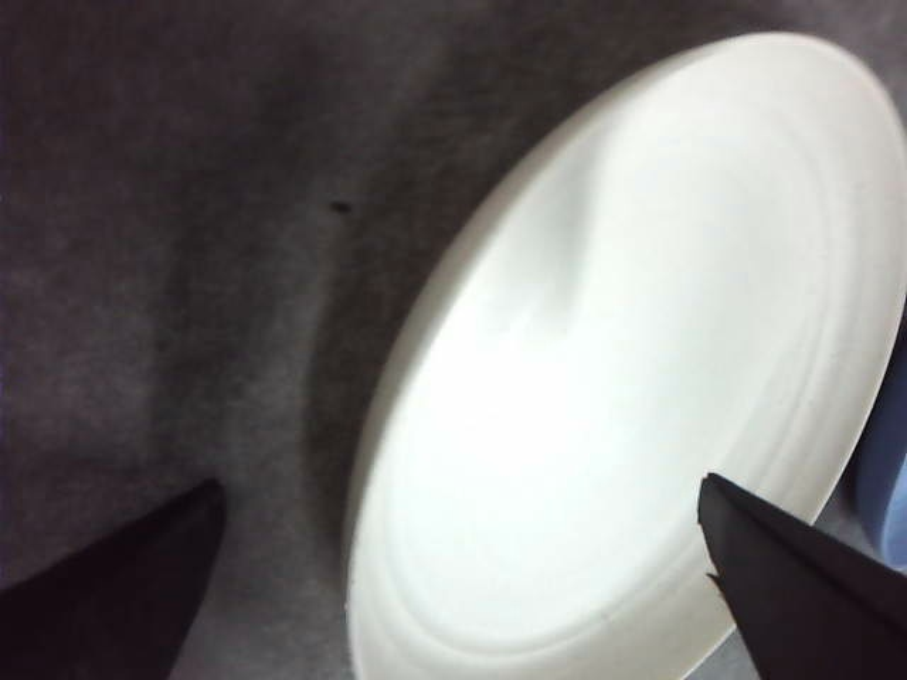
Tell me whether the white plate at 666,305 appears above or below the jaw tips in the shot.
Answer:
Above
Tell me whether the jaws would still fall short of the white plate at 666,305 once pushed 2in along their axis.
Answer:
Yes
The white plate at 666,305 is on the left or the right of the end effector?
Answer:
Right
